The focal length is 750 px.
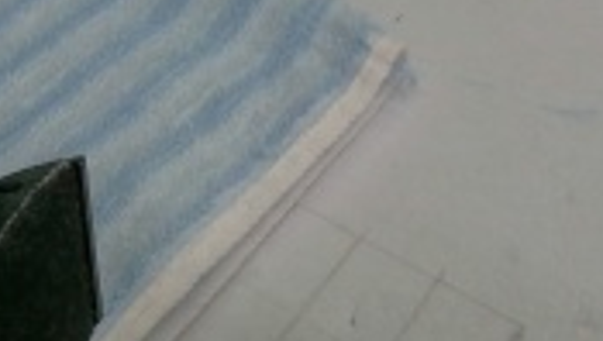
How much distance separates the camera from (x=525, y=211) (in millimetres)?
172

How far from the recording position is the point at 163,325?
15.6cm

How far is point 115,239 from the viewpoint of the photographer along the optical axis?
0.171 meters

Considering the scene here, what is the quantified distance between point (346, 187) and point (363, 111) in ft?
0.084

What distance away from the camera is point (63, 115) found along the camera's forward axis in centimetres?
19.7

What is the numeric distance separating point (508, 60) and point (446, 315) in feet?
0.272

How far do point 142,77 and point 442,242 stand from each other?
0.094 metres

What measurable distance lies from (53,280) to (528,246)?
0.110m

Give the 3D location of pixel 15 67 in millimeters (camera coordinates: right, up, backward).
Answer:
(-80, 29, -210)

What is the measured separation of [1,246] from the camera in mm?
79

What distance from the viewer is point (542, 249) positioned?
0.542ft

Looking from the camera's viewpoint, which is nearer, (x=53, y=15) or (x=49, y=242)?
(x=49, y=242)

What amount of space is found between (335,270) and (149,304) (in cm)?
4.0

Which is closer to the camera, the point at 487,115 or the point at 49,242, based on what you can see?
the point at 49,242

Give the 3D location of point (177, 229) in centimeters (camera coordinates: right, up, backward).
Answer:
(-2.8, -1.3, -17.2)

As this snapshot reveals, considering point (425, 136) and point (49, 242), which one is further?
point (425, 136)

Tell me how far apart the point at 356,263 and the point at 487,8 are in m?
0.098

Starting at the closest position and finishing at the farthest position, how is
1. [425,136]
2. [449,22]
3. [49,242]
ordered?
[49,242], [425,136], [449,22]

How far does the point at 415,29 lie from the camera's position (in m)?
0.215

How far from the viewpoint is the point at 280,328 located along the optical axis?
6.10 inches

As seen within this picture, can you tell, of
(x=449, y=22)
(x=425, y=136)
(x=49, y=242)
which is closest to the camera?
(x=49, y=242)

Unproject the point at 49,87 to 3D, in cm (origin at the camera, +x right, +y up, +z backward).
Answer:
(-6.8, 2.2, -20.4)

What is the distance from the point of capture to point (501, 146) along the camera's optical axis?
18.6cm
